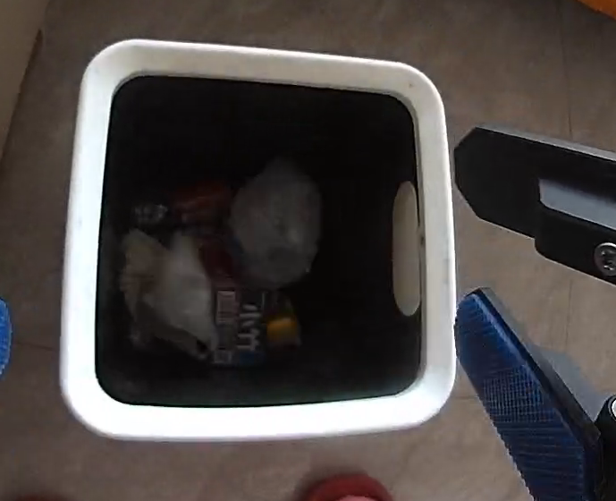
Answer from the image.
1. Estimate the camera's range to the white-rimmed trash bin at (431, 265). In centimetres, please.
31 centimetres
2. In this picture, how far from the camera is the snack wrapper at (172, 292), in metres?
0.47 metres
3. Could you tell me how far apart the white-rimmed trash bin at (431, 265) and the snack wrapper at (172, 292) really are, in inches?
10 inches
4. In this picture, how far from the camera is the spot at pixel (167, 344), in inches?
19 inches
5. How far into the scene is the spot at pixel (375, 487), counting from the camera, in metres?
0.57 metres
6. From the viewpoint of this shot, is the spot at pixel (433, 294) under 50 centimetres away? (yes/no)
Yes
